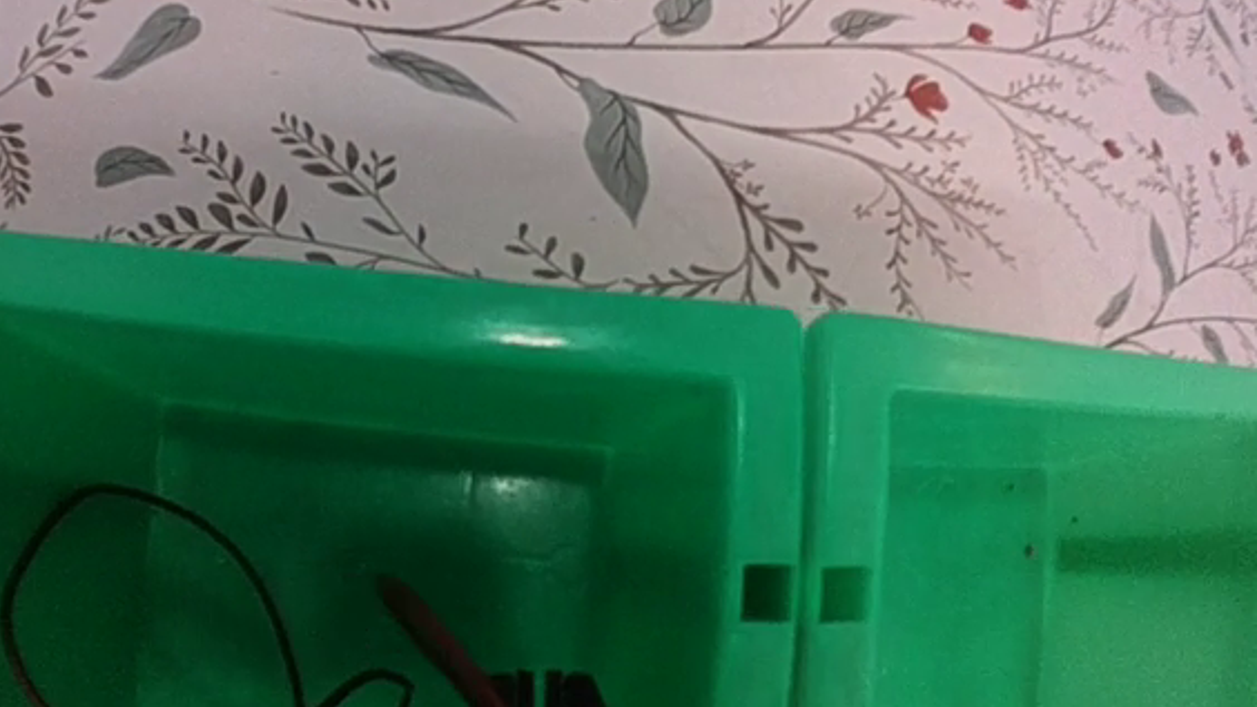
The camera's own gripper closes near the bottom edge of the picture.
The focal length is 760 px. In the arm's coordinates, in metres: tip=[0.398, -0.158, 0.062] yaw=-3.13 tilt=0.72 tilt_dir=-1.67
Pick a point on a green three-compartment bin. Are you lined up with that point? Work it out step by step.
Green three-compartment bin: pixel (977, 538)
Where the gripper would land if it went straight down: (513, 642)
Offset right in the image: about 0.114 m
Offset up in the image: about 0.016 m
Image right, in the arm's axes = (cos(yaw), sin(yaw)) = (cos(-3.13), sin(-3.13)) = (-1.000, -0.012)
Image up, in the arm's axes = (-sin(yaw), cos(yaw)) = (0.012, -1.000)
Move = offset right * image right + offset up * image up = 0.114 * (-1.000, -0.012) + 0.016 * (0.012, -1.000) = (-0.114, -0.017) m
Target = tip + move = (0.398, -0.158) + (-0.114, -0.017) = (0.284, -0.175) m
Distance to move = sqrt((-0.114)^2 + (-0.017)^2) = 0.115 m
Lined up (within 0.02 m)? 0.115 >= 0.02, so no
